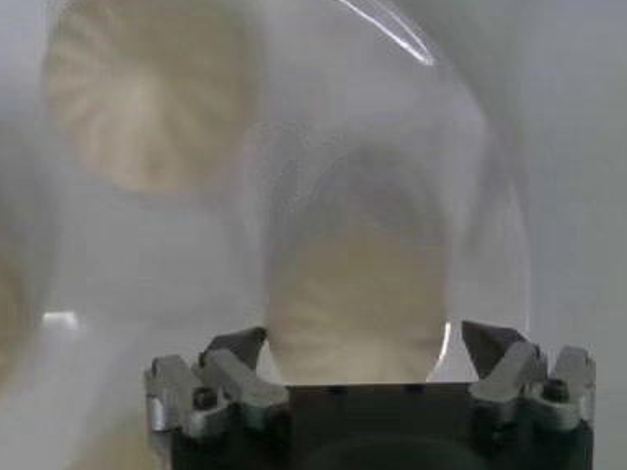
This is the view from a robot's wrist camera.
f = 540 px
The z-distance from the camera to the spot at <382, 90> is 24.0 cm.
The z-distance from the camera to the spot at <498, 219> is 24.8 cm.
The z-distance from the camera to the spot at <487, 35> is 26.3 cm.
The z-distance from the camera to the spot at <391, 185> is 25.1 cm.
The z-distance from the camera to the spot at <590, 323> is 28.4 cm.
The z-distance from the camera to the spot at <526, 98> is 26.9 cm.
